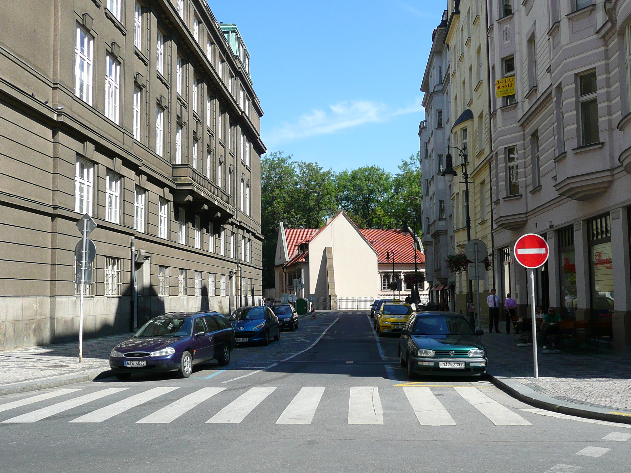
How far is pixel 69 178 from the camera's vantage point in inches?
871

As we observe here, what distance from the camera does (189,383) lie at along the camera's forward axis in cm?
1242

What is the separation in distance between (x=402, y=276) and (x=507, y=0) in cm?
5374

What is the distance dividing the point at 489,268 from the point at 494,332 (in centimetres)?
596

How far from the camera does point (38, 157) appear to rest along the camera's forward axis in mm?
20400

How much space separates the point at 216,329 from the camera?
15862 millimetres

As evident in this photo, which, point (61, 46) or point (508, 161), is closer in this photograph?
point (61, 46)

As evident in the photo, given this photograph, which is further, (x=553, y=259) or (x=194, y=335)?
(x=553, y=259)

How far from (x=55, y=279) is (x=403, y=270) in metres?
61.6

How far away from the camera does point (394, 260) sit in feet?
261

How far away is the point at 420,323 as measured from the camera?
1402 cm

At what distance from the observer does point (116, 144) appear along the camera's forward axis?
84.3 feet

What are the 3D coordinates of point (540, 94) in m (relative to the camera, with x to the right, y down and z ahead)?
(7.26, -4.58, 21.00)

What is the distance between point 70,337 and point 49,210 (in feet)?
14.2

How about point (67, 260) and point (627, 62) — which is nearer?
point (627, 62)

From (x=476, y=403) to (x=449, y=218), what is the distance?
37.0 meters

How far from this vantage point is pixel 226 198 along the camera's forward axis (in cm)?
4314

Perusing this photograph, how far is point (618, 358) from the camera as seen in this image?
1472 cm

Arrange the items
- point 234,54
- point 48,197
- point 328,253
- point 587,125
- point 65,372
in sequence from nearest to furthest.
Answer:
point 65,372, point 587,125, point 48,197, point 234,54, point 328,253

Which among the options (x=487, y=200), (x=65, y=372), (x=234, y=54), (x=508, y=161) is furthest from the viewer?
(x=234, y=54)

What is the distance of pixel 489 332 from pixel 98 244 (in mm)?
15200

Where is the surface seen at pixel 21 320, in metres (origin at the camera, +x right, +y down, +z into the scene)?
(-8.45, 2.42, 19.05)

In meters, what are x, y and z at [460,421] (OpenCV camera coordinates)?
(1.82, 2.32, 8.17)
